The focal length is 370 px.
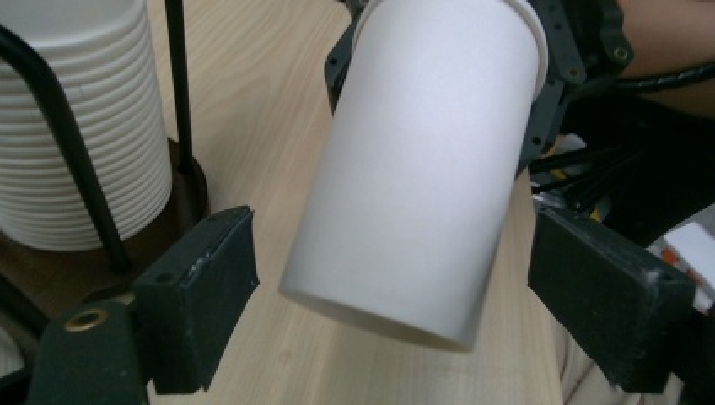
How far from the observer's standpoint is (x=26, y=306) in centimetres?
11.1

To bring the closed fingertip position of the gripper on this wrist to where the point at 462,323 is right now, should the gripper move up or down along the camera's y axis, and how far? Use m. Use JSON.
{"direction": "down", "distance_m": 0.021}

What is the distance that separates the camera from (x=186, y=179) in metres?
0.20

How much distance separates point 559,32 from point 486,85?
76mm

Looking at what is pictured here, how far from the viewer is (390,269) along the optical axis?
8.1 centimetres

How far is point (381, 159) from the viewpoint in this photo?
8.5cm

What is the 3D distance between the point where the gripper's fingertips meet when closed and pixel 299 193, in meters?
0.13

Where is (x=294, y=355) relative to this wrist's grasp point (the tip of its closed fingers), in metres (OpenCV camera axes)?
(-0.040, 0.065, 0.060)

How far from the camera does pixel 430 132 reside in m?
0.09

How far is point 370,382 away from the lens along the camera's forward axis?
17.5cm

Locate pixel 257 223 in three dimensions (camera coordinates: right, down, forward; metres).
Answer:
(-0.059, 0.012, 0.213)

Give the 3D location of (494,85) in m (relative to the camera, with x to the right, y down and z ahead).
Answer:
(0.035, -0.030, 0.093)

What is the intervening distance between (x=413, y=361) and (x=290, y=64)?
26.2 centimetres

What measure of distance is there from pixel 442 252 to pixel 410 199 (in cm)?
1.4

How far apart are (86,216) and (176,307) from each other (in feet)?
0.40

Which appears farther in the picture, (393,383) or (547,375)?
(547,375)

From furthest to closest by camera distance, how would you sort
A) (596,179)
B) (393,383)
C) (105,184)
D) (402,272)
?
(596,179)
(393,383)
(105,184)
(402,272)

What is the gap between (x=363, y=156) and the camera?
8.7 centimetres

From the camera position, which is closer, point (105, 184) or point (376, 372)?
point (105, 184)

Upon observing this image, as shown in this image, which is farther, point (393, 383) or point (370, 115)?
point (393, 383)

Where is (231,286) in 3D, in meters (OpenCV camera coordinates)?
(-0.027, 0.018, 0.079)

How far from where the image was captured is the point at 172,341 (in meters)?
0.06

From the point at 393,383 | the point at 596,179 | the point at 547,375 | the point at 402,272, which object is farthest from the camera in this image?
the point at 596,179

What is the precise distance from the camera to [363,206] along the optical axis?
84 millimetres

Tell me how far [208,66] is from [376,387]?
26.2 cm

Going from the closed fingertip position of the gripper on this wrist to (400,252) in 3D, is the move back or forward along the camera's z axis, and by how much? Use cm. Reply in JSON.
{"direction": "back", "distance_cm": 3.2}
